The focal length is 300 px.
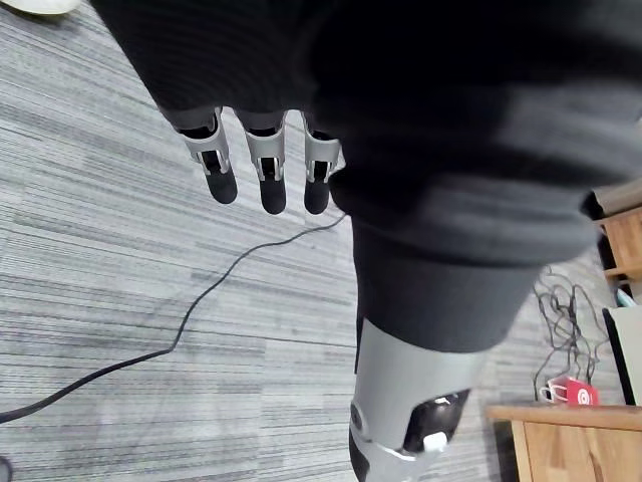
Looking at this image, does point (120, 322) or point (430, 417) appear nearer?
point (430, 417)

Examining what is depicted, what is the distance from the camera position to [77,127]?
2.044ft

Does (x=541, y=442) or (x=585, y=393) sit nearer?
(x=541, y=442)

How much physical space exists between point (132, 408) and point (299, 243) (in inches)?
19.90

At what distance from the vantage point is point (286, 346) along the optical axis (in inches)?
28.79

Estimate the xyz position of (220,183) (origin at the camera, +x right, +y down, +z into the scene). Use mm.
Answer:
(-62, -39, 173)

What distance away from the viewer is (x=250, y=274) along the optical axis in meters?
0.736

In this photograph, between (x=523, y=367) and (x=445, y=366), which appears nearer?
(x=445, y=366)

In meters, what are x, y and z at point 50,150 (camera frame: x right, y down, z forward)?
(-0.538, -0.198, 0.584)

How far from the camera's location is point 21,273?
0.506 metres

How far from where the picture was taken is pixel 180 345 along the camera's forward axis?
60.6 centimetres

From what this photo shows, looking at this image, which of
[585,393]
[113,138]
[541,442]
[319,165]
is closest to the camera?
[319,165]

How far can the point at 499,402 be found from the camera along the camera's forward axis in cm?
117.0

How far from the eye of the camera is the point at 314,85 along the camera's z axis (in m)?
0.053

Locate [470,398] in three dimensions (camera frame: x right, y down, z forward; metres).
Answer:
(0.513, 0.523, 1.082)

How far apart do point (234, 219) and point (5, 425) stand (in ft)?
1.726

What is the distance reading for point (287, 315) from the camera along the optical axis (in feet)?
2.485

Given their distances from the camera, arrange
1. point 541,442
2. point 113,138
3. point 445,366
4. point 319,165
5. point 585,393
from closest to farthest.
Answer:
point 445,366
point 319,165
point 113,138
point 541,442
point 585,393

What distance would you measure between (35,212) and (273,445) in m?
0.644

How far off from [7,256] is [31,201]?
0.354ft

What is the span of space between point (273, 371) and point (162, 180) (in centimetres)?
50.3

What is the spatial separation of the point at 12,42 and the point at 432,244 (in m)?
0.960

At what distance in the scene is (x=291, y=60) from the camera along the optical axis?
0.055m
